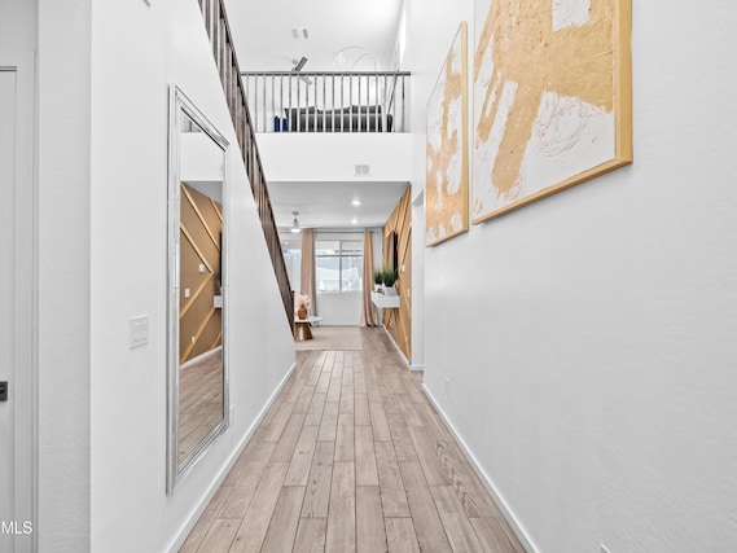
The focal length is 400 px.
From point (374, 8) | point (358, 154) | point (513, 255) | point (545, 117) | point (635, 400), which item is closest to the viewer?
point (635, 400)

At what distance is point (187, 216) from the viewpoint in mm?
1931

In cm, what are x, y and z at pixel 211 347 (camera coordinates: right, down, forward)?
(-88, 40, 220)

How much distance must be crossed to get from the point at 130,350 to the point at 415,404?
9.47 feet

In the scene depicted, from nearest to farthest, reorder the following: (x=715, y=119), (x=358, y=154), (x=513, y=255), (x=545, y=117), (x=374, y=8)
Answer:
1. (x=715, y=119)
2. (x=545, y=117)
3. (x=513, y=255)
4. (x=358, y=154)
5. (x=374, y=8)

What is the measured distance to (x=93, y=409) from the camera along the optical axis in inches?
48.4

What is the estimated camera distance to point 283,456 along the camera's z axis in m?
2.69

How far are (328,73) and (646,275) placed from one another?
211 inches

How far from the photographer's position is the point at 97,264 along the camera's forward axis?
1251mm

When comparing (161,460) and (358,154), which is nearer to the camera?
(161,460)

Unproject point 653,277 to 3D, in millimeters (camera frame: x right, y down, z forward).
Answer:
(713, 3, 1030)

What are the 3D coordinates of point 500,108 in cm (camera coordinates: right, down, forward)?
(64, -82, 198)

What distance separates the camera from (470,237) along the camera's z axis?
262cm

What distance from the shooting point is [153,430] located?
1.59m

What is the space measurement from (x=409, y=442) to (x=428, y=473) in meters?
0.48

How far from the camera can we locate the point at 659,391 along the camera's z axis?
101cm

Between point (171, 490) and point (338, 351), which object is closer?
point (171, 490)

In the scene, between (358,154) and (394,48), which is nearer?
(358,154)

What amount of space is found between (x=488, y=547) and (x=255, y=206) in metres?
2.82

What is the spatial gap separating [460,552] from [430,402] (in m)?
2.11

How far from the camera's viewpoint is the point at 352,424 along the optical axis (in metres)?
3.31

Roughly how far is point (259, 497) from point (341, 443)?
84cm

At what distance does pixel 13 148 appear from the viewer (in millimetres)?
1271
